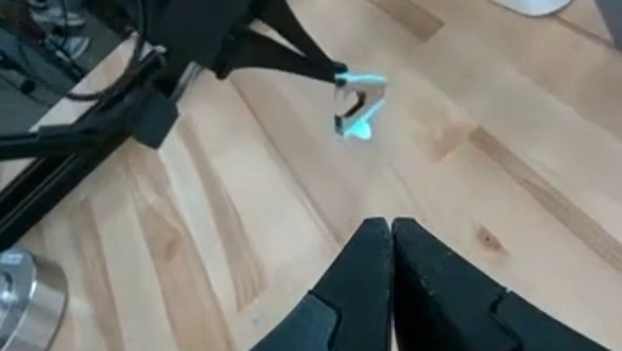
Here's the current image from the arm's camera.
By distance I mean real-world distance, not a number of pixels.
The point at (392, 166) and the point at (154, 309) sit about 8.6 inches from each other.
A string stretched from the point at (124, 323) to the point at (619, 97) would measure 15.6 inches.
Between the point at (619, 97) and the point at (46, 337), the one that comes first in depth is the point at (619, 97).
